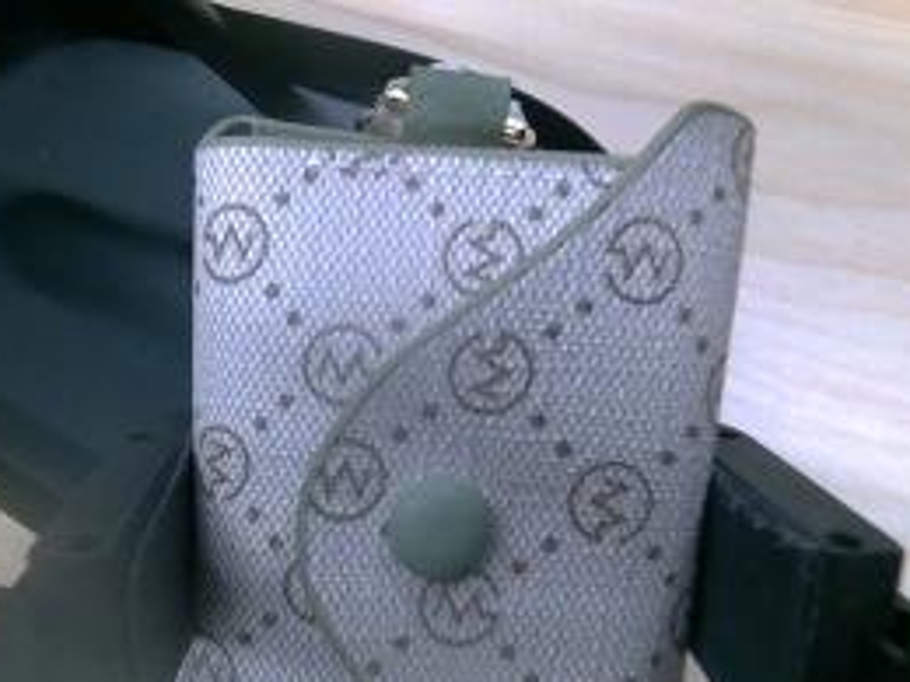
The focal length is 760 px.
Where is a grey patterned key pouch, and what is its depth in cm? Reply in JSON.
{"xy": [463, 299], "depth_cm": 7.5}
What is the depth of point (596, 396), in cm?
7.5
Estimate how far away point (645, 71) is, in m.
0.189
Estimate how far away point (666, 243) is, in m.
0.073
